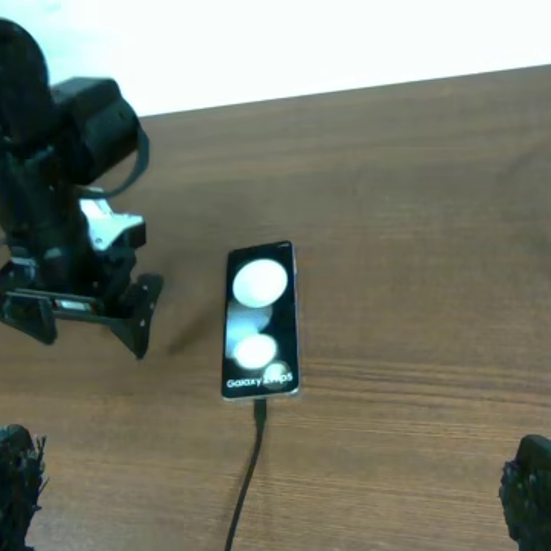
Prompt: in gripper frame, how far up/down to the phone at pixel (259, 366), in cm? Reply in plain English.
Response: You'd move 18.9 centimeters down.

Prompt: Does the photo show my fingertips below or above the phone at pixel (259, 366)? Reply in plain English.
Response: In the photo, the fingertips are below the phone at pixel (259, 366).

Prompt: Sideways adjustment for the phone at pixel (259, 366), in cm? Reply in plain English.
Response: 1.8 centimeters left, more or less.

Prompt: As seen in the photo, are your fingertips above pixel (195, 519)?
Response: Yes.

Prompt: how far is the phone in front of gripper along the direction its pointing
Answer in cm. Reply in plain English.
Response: Close to 30.0 centimeters.

